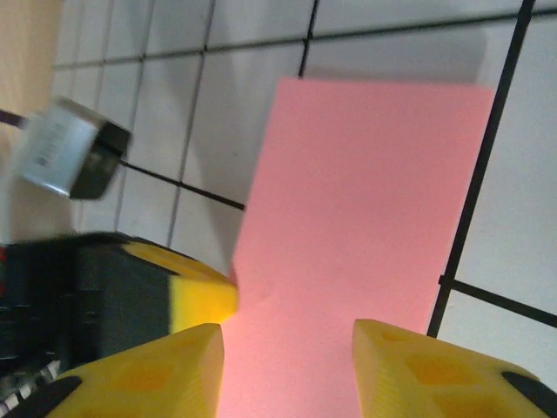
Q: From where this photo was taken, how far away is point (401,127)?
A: 149 mm
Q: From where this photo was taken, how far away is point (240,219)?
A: 216 mm
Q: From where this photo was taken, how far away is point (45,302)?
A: 145 mm
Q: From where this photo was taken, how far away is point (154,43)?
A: 304 mm
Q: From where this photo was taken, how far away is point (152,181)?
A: 294 mm
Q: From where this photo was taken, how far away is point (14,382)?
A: 136 mm
